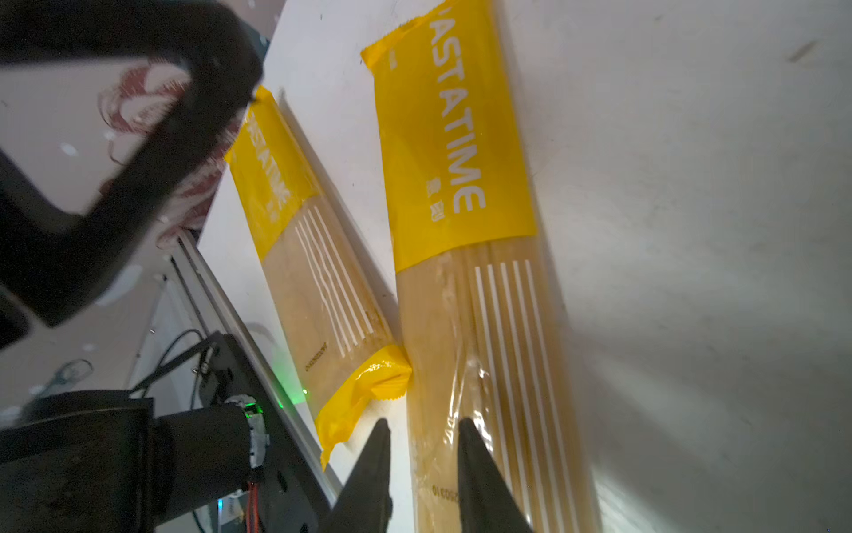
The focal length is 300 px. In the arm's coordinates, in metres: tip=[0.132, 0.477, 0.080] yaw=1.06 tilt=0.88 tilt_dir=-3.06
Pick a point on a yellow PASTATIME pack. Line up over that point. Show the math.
Yellow PASTATIME pack: at (457, 187)
Where the gripper would land: (477, 405)
Gap right in the picture: about -0.004 m
Gap up in the picture: about 0.095 m
Picture right, in the arm's axes = (cos(yaw), sin(yaw)) = (cos(1.06), sin(1.06)) = (0.489, 0.872)
Picture up, in the arm's axes = (-sin(yaw), cos(yaw)) = (-0.872, 0.489)
Move = gap right * picture right + gap up * picture up = -0.004 * (0.489, 0.872) + 0.095 * (-0.872, 0.489) = (-0.085, 0.043) m
New position = tip + move = (0.132, 0.477) + (-0.085, 0.043) = (0.047, 0.520) m
Length of the move = sqrt((-0.085)^2 + 0.043^2) = 0.095 m
Lined up already (within 0.02 m)? 0.095 >= 0.02, so no
